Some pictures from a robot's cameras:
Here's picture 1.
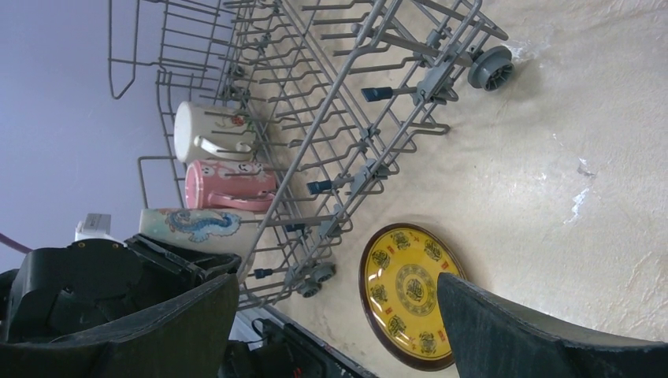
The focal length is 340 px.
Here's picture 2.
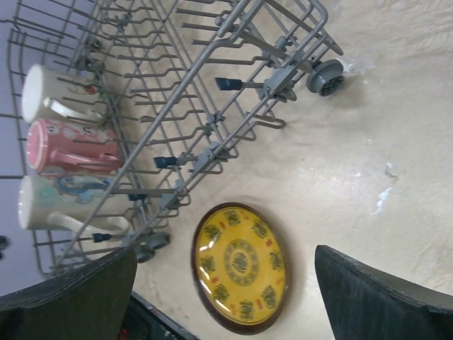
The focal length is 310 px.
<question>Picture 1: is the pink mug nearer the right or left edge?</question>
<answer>Left</answer>
